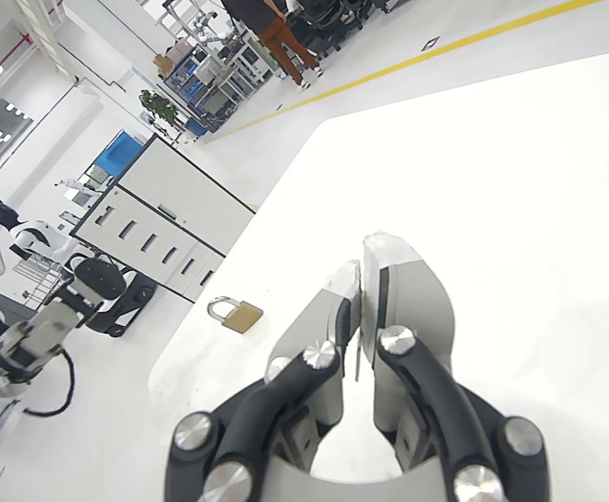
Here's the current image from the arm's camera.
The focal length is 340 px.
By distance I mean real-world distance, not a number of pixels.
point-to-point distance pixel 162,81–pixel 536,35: 518 cm.
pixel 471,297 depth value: 24 cm.
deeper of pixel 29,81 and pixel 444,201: Pixel 29,81.
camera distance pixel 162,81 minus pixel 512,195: 504 cm.
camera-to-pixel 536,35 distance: 156 cm.
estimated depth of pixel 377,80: 274 cm.
